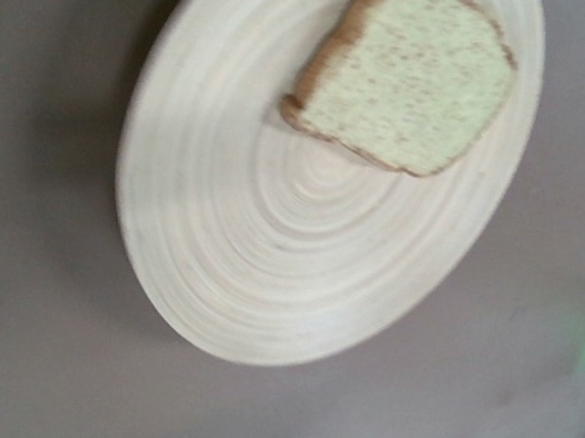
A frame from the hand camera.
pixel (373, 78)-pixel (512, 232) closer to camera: Pixel (373, 78).
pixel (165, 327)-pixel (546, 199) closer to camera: Pixel (165, 327).
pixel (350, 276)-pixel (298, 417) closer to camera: Pixel (350, 276).
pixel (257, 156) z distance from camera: 35.3 cm.
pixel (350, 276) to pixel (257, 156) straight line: 13.2 cm.
